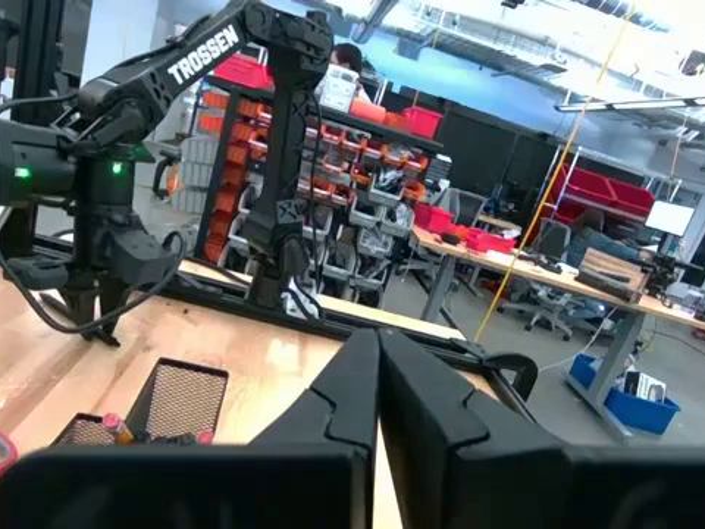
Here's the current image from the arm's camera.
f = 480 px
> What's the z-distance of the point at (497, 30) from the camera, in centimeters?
approximately 480.4 centimeters
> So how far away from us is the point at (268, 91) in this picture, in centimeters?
approximately 248.5 centimeters
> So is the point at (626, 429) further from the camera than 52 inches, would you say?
yes
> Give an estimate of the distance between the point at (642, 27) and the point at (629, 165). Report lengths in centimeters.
approximately 144.3 centimeters
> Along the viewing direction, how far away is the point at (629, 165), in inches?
approximately 200.5 inches
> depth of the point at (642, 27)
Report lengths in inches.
approximately 162.4 inches
